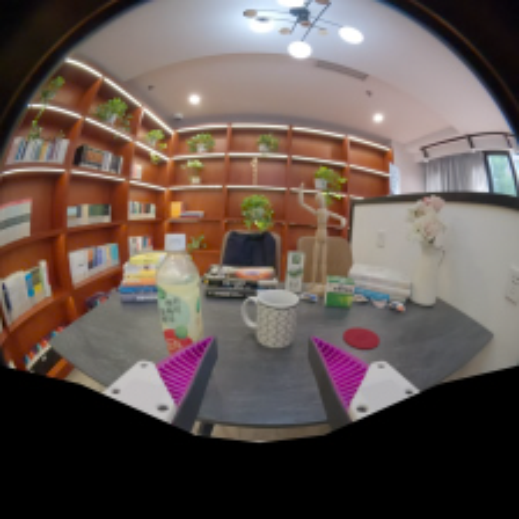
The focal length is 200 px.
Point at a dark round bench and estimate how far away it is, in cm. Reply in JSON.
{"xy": [360, 339], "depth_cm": 38.0}
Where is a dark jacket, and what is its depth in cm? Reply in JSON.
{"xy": [251, 244], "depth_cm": 127.2}
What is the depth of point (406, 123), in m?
1.60
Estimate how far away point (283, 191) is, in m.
2.58
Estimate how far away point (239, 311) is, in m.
0.52
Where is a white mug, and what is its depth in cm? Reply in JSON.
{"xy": [274, 318], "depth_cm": 35.2}
